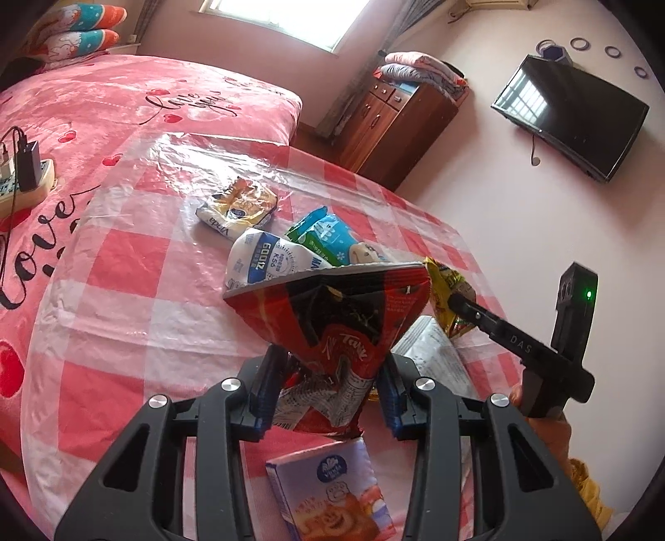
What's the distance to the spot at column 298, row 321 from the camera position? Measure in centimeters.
The camera is 8.4 centimeters from the spot at column 298, row 321.
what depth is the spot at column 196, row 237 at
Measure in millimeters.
186 millimeters from the camera.
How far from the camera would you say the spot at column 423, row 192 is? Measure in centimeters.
Close to 138.1 centimeters.
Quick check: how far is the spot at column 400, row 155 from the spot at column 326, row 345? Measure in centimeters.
The distance is about 163.3 centimeters.
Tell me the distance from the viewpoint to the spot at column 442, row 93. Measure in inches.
About 44.1 inches from the camera.
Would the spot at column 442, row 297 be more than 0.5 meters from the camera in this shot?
nope
